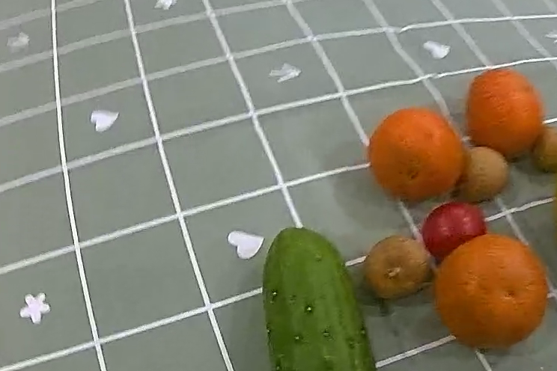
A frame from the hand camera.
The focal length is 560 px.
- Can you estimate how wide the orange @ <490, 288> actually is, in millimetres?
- Approximately 46 mm.
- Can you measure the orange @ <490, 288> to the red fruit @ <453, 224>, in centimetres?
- Approximately 4.1 cm.
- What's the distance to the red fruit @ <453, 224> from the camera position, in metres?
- Approximately 0.236 m.
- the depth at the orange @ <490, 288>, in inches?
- Approximately 8.1 in.
